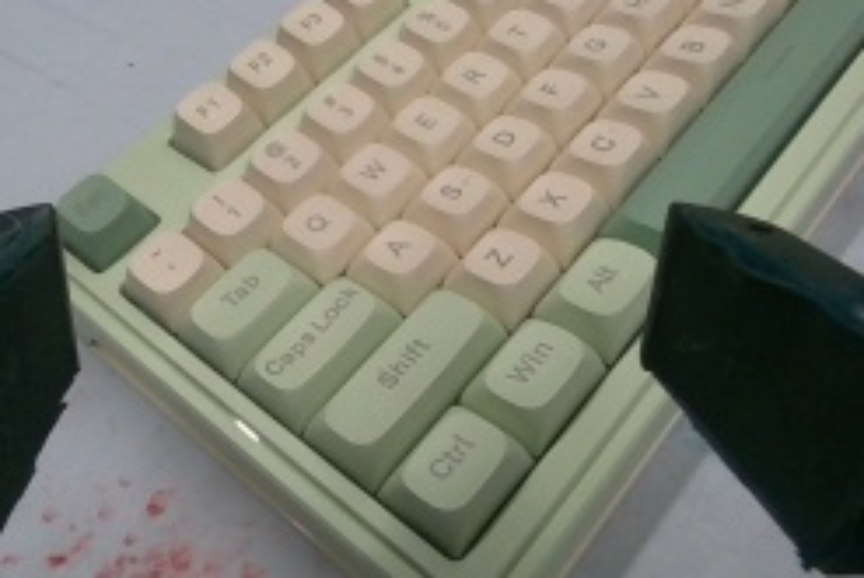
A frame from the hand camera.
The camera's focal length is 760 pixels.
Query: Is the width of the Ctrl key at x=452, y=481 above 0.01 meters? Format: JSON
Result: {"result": true}
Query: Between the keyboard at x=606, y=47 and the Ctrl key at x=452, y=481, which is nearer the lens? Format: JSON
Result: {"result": "Ctrl key"}
